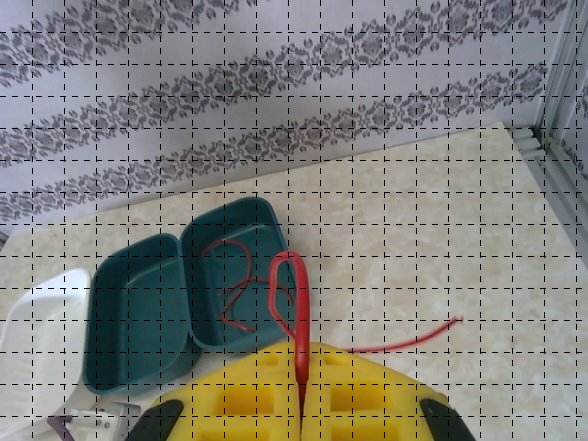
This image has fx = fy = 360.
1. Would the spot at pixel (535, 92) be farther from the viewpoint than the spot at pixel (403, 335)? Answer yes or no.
Yes
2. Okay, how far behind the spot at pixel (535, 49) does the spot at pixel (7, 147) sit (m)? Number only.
0.135
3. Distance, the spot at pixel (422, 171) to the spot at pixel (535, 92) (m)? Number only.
0.220
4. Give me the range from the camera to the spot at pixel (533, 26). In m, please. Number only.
0.509
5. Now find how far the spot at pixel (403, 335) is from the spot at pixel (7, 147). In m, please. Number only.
0.764
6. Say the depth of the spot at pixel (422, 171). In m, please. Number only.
0.623
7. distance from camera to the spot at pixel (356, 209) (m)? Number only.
0.615
